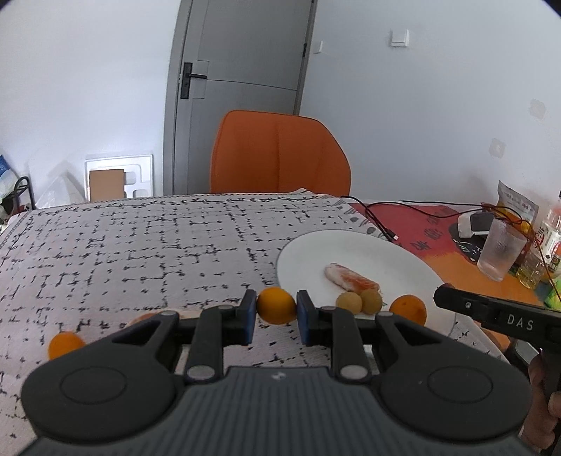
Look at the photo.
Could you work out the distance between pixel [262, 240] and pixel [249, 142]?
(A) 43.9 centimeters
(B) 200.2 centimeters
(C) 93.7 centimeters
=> A
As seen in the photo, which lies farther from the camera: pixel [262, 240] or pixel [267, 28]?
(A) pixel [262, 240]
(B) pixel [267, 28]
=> B
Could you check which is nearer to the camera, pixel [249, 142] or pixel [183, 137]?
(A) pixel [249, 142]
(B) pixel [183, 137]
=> A
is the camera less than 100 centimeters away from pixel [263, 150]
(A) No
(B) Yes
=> B
